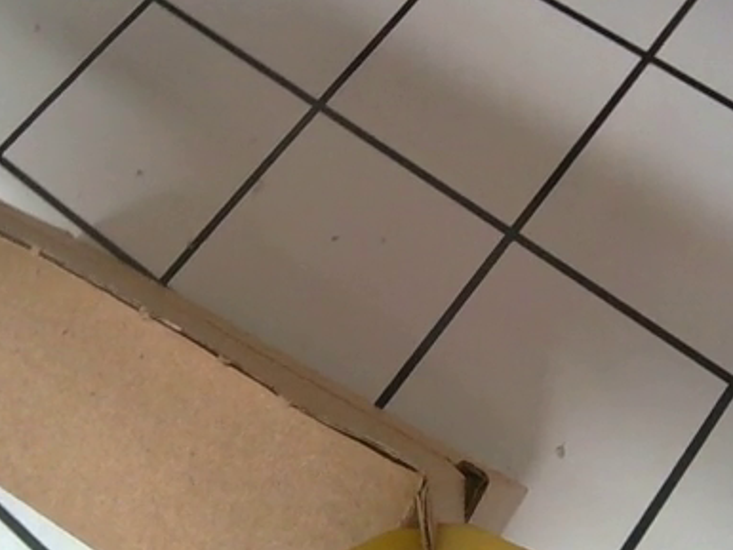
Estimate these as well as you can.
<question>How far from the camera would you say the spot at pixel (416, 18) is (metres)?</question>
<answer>About 0.333m</answer>
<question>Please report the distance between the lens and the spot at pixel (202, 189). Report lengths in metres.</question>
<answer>About 0.317m</answer>
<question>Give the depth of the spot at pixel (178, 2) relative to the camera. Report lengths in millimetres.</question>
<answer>About 350mm</answer>
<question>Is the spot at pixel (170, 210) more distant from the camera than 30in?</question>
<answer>No</answer>
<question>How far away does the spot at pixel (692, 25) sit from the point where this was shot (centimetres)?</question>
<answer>About 31.6cm</answer>
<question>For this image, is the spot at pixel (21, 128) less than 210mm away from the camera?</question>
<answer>No</answer>
